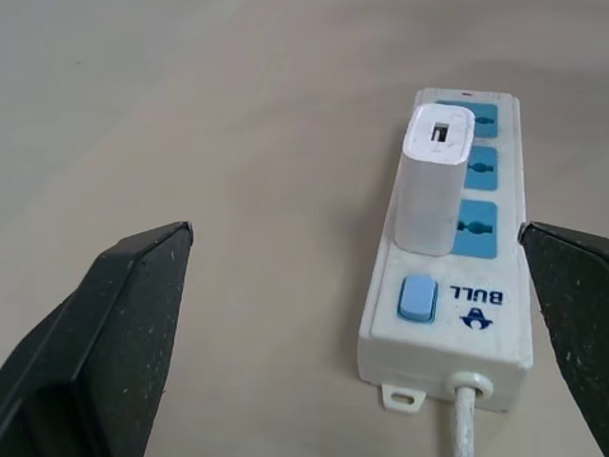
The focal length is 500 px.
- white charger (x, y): [432, 179]
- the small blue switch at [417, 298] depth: 16.7 cm
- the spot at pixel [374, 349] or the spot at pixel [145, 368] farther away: the spot at pixel [374, 349]
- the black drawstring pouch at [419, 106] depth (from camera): no black drawstring pouch visible
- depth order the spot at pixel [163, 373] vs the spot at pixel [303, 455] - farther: the spot at pixel [303, 455]
